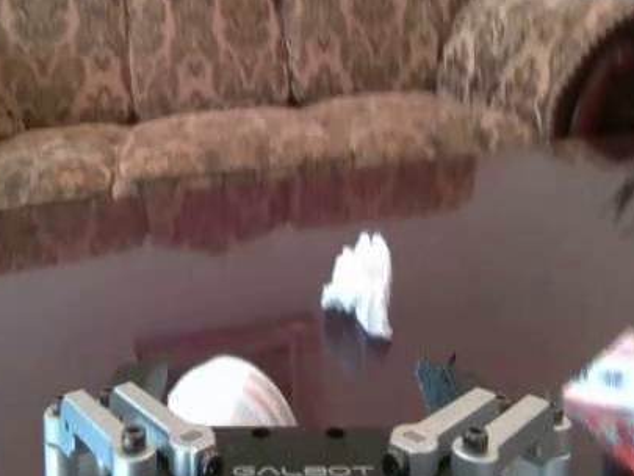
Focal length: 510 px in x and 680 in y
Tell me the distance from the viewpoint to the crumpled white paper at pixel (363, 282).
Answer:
47.6 centimetres, roughly.
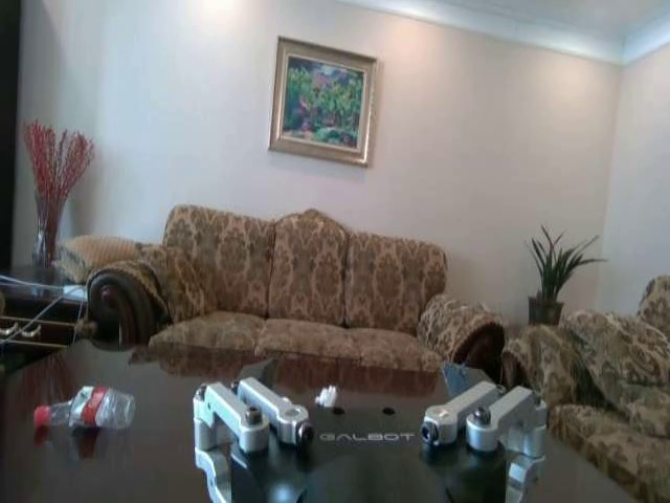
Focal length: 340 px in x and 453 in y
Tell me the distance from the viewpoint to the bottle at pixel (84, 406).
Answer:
81.0 centimetres, roughly.
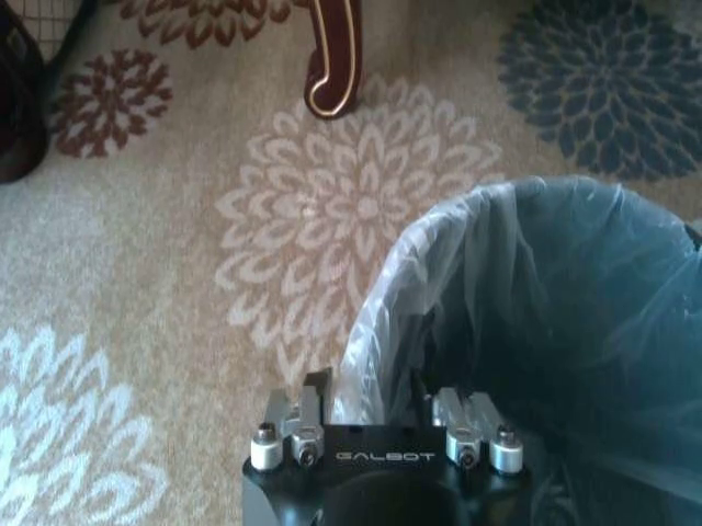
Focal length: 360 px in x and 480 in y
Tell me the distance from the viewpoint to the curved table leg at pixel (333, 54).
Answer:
60.1 centimetres, roughly.
